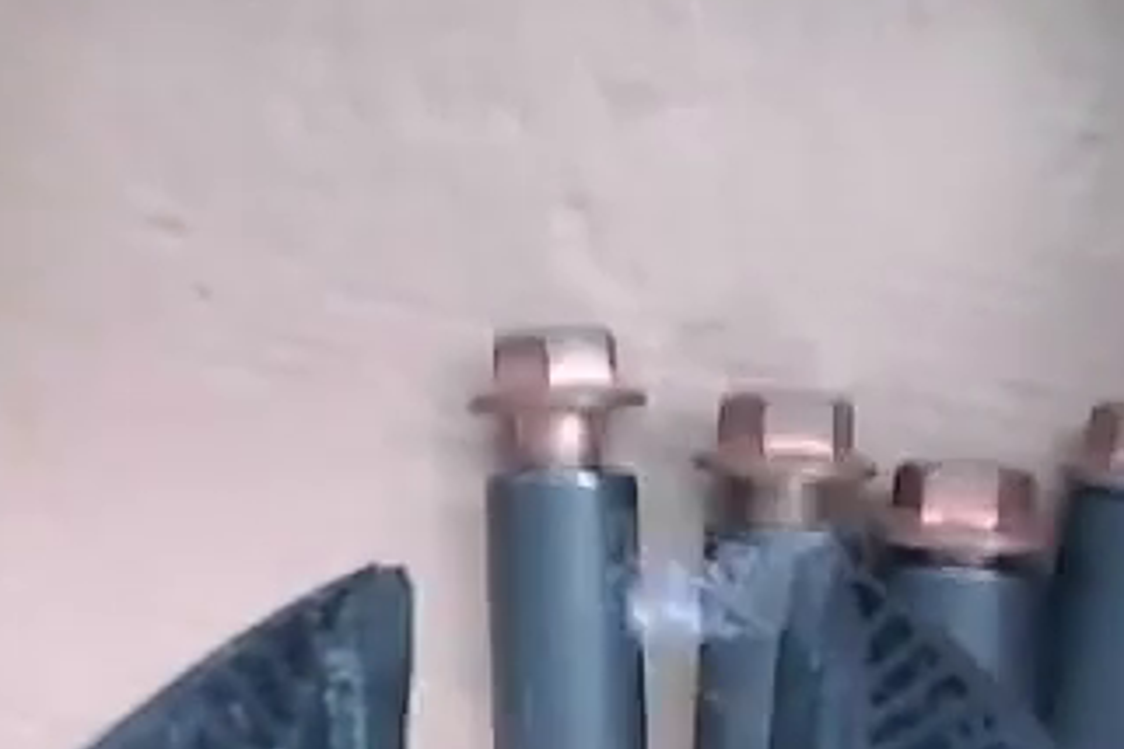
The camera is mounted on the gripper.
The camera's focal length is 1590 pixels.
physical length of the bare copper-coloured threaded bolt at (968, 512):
0.7 inches.
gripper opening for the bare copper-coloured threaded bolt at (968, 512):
0.4 inches.
